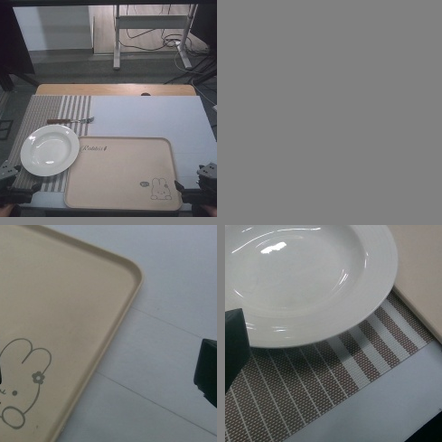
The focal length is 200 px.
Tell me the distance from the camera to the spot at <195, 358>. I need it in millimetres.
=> 223 mm
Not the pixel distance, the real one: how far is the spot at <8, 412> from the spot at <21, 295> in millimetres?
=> 131 mm
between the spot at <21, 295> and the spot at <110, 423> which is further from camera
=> The spot at <21, 295>
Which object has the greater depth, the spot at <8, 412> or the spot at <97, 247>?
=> The spot at <97, 247>
